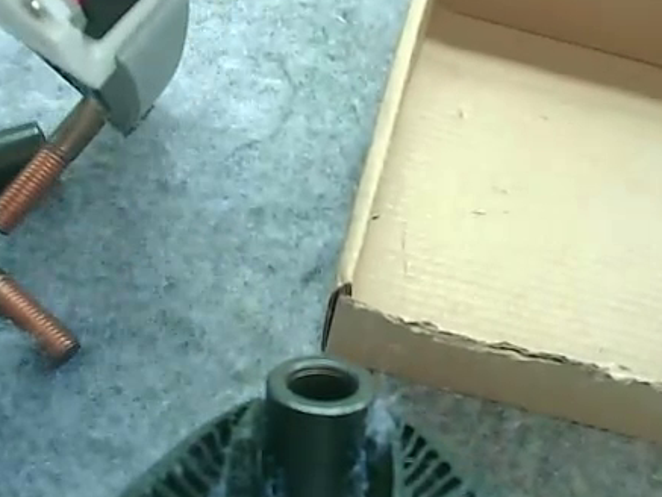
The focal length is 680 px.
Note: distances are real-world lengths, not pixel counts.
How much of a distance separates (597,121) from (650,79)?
33 millimetres

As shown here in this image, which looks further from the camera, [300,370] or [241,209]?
[241,209]

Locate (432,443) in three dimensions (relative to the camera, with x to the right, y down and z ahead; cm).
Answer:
(1.6, 3.2, 10.9)

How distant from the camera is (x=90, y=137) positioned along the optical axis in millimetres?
217

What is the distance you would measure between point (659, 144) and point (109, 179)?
0.642 ft

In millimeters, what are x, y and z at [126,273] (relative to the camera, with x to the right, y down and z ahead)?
(-63, 8, 212)

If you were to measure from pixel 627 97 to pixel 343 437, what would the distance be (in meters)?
0.21

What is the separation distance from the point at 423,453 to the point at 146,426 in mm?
110

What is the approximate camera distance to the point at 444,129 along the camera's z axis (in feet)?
0.81

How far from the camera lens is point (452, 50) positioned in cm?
26.5

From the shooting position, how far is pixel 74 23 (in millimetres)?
136

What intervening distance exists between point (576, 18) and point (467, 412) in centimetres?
15.7

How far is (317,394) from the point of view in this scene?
4.75 inches

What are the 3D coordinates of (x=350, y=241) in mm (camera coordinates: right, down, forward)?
(5, -2, 166)

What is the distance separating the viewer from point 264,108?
245mm

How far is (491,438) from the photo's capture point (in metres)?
0.20

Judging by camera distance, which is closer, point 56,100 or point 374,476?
point 374,476

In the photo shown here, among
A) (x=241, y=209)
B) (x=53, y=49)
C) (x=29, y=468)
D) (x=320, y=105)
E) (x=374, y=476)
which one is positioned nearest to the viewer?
(x=374, y=476)

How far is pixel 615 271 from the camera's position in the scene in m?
0.23

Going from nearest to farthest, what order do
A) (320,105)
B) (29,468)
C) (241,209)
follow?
(29,468), (241,209), (320,105)

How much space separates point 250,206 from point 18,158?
7.0 cm

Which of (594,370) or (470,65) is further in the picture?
(470,65)

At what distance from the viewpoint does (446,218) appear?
231 millimetres
